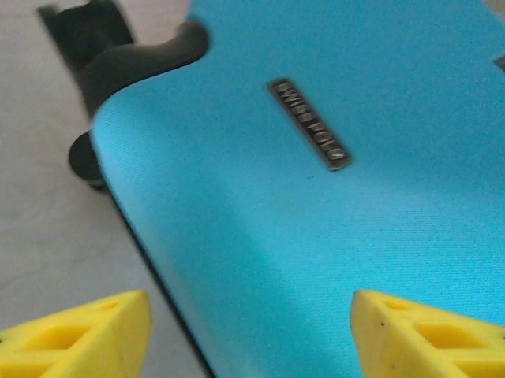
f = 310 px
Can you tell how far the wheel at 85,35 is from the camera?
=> Depth: 171 millimetres.
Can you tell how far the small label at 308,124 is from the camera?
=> Depth: 151 millimetres.
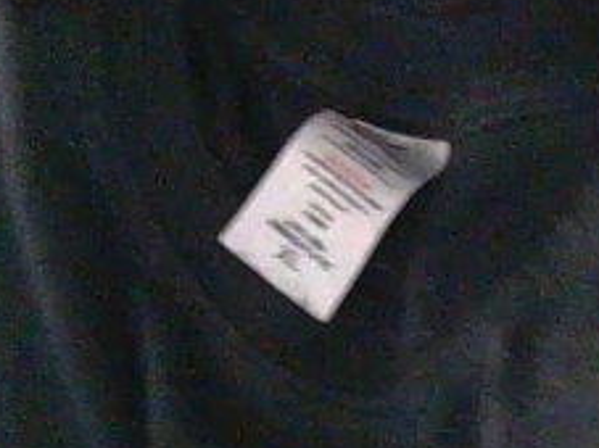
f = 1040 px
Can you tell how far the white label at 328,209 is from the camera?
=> Depth: 222 millimetres.
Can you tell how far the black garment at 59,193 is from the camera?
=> Depth: 235 millimetres.
